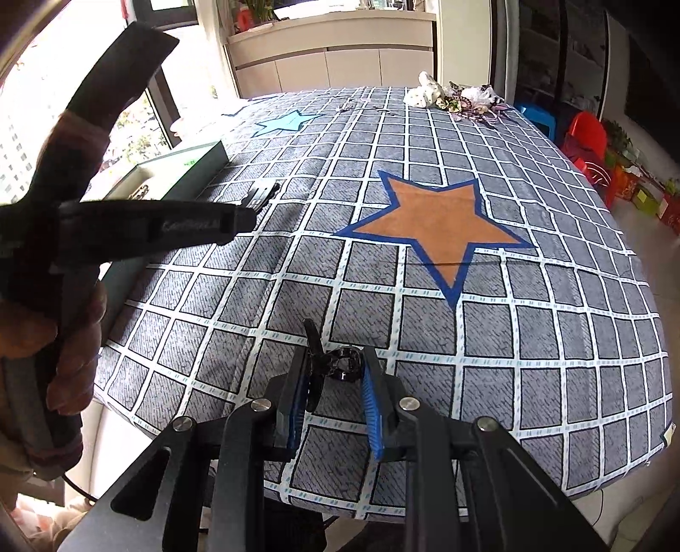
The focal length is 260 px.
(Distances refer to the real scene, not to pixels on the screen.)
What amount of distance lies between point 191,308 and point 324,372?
11.8 cm

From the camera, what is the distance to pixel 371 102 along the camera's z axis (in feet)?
1.33

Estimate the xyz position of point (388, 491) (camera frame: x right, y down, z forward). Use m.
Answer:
(0.026, 0.096, 0.095)

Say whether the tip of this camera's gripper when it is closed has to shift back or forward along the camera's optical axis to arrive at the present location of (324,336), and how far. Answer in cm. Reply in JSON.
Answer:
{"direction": "forward", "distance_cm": 2.1}

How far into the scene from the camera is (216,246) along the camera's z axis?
20.9cm

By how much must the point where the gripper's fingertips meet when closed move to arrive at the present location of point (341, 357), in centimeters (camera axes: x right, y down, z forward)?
(0.3, -0.5, -1.0)

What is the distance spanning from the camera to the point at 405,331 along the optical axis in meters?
0.14

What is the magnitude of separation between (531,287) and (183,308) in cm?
25.8

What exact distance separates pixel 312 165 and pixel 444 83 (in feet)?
4.14

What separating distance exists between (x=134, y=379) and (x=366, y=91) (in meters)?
0.66

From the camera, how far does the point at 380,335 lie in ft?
0.48

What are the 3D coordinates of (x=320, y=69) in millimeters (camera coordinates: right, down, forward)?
(-68, -1211, 1052)

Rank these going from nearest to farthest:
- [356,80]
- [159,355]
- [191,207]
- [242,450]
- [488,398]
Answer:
[242,450] < [191,207] < [488,398] < [159,355] < [356,80]

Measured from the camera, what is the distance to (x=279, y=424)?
70mm

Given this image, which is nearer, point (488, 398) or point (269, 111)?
point (488, 398)

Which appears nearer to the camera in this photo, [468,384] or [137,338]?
[468,384]

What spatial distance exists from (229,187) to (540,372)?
0.33m

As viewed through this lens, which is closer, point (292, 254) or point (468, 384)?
point (468, 384)

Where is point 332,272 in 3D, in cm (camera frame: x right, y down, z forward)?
(0.0, -1.2, 17.5)

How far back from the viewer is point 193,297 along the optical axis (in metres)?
0.18

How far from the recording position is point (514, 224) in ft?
0.61

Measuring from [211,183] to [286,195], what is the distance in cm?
12.4

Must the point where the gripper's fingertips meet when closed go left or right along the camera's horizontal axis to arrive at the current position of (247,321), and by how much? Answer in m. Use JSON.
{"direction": "left", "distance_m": 0.056}

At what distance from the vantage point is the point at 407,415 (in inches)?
2.82

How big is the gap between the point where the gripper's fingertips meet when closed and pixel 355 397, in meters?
0.02

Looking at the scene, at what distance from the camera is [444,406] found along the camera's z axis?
119mm

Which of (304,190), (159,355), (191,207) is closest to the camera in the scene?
(191,207)
